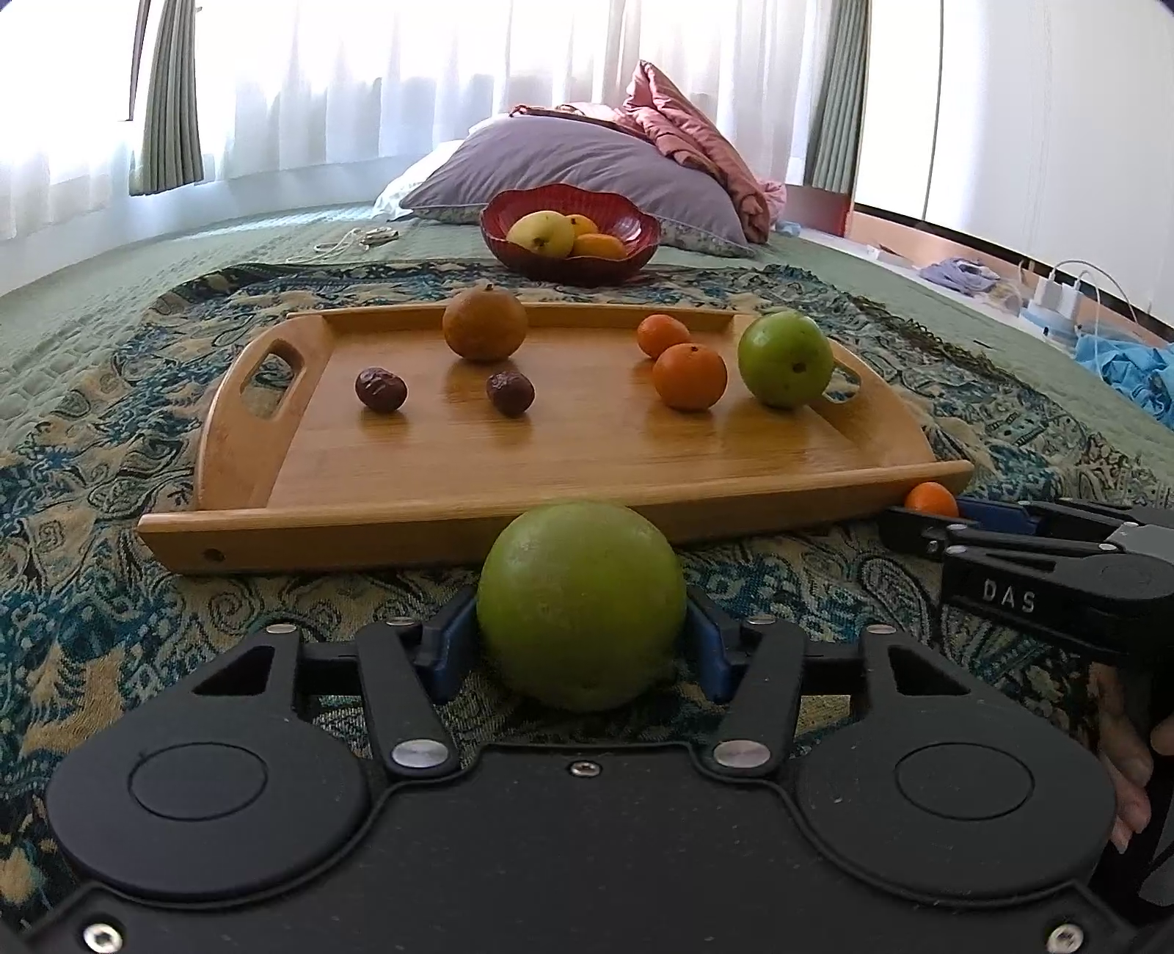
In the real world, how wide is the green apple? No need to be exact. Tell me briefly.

5 cm or so.

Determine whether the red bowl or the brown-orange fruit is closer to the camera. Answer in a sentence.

The brown-orange fruit is the nearer one.

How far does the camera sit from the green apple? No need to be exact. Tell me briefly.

Maybe 12 cm.

